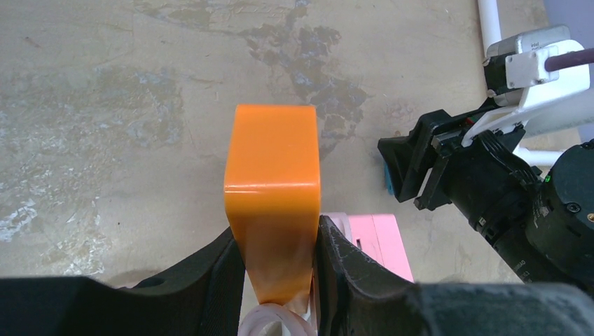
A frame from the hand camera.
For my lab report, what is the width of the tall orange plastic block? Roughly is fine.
The span of the tall orange plastic block from edge to edge is 30 mm.
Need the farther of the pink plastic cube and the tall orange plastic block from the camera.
Comparing the pink plastic cube with the tall orange plastic block, the object at greater depth is the pink plastic cube.
